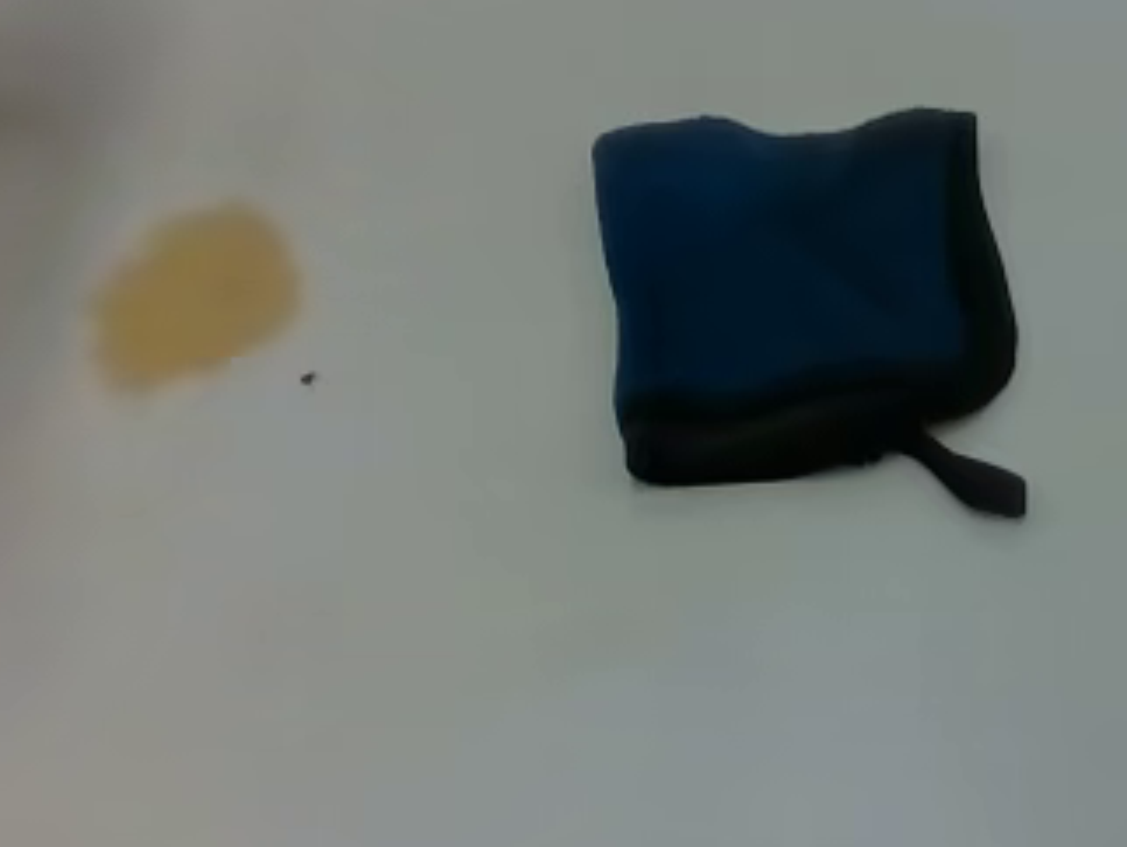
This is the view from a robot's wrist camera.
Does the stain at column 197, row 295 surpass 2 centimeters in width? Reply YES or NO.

YES.

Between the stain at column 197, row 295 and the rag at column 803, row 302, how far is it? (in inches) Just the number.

6.9

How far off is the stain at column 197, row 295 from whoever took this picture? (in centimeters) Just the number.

60.6

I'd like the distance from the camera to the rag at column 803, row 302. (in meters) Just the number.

0.573

